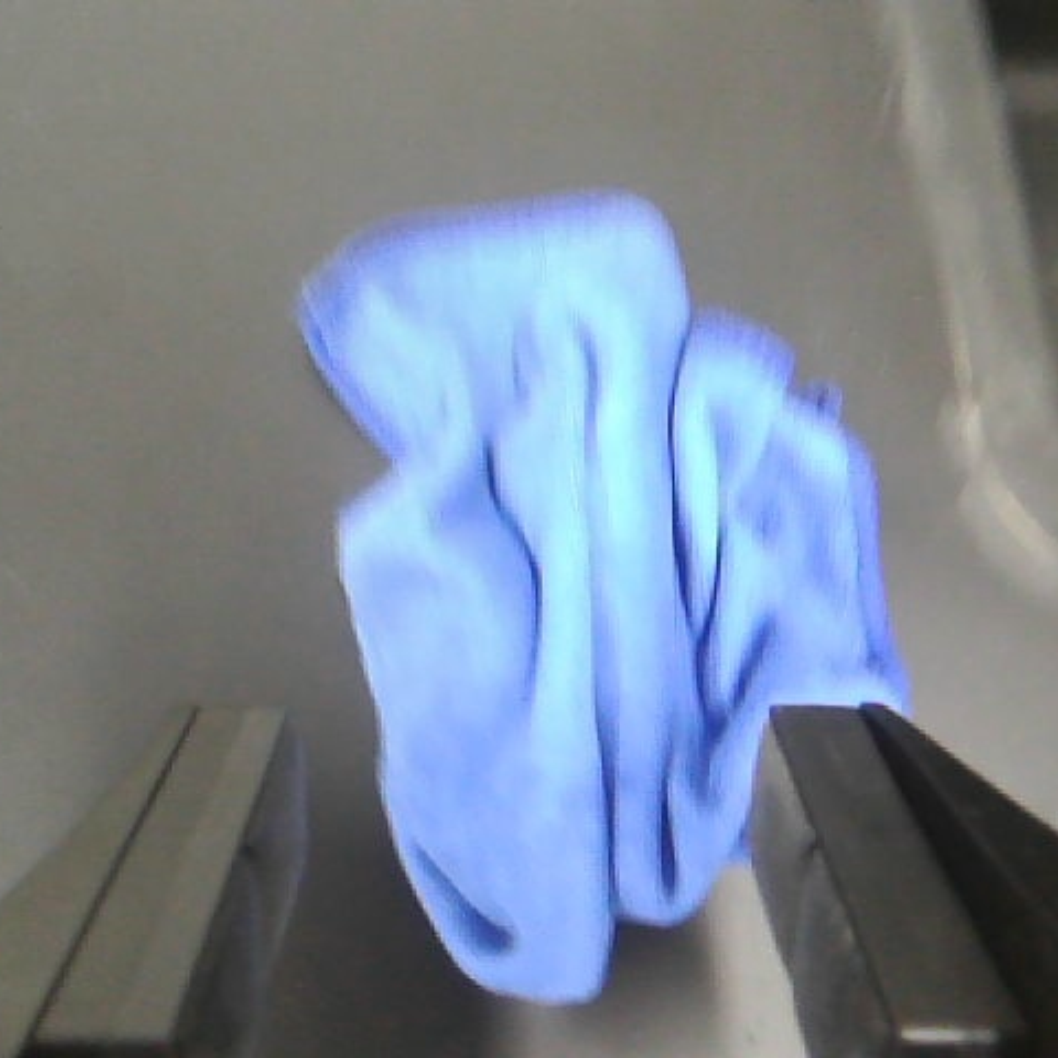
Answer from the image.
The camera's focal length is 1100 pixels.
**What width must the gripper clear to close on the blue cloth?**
11.4 cm

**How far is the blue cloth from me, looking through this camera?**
20.8 cm

